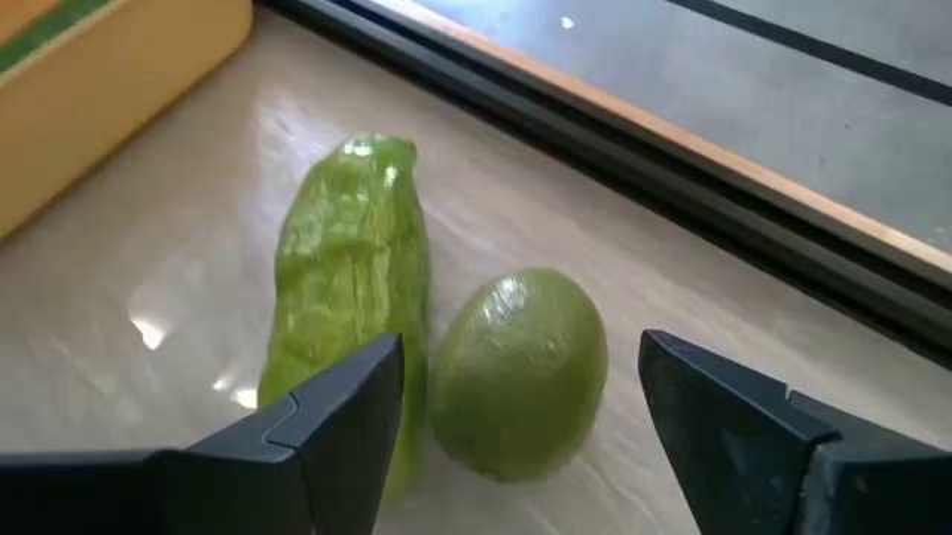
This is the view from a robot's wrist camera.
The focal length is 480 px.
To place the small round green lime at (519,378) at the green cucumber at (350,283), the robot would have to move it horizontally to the left in the image.
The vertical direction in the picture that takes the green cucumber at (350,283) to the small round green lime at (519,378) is down.
